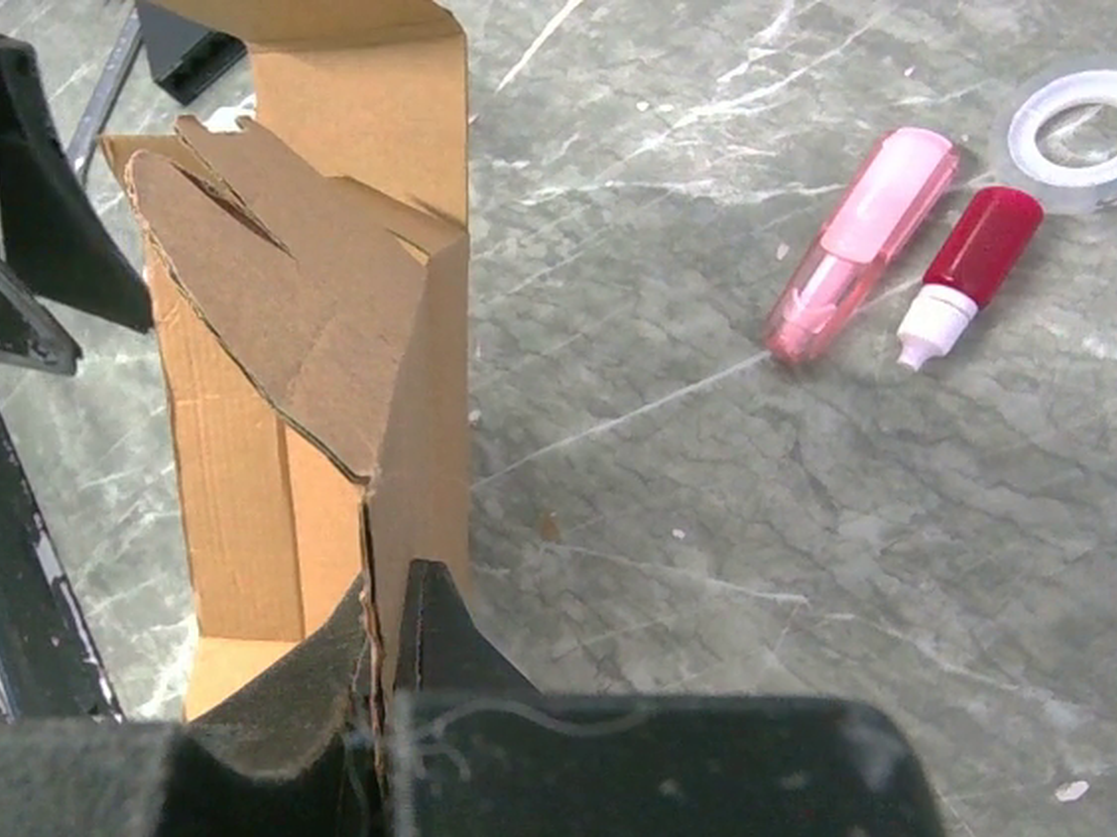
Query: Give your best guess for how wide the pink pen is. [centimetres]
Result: approximately 2.3 cm
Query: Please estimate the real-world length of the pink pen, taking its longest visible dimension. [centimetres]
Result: approximately 8.6 cm
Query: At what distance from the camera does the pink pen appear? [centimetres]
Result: approximately 27.9 cm
